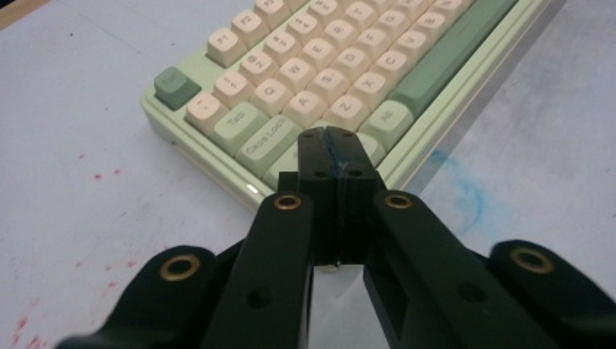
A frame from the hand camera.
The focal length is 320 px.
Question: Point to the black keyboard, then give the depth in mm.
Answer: I can't spot any black keyboard.

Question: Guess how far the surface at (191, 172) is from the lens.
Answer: Depth: 182 millimeters.

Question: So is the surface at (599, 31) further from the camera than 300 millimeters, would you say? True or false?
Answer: false

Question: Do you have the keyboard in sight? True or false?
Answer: true

